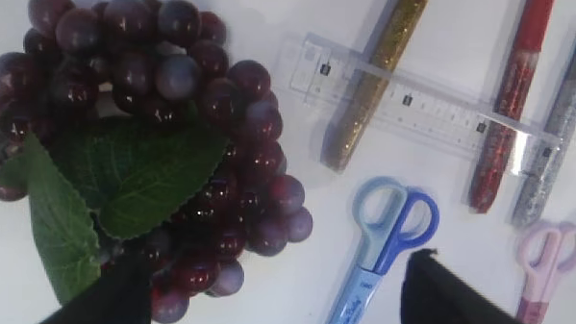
Going straight to the green leaf @ (186, 157) from the grape @ (49, 6), does the wrist move toward the image's left or right side? Right
Copying the photo's arrangement of the grape @ (49, 6) and the green leaf @ (186, 157) onto a shelf, which side would the green leaf @ (186, 157) occupy, left or right? Right
When handing tools across in bottom-to-top image order, which of the grape @ (49, 6) or the green leaf @ (186, 157) passes over last? The grape
